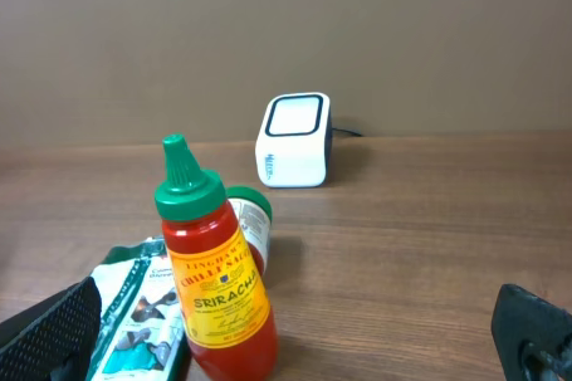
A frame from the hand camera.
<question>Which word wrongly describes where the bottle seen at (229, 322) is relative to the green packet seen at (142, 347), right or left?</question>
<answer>Left</answer>
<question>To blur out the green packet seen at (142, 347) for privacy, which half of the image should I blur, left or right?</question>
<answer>Left</answer>
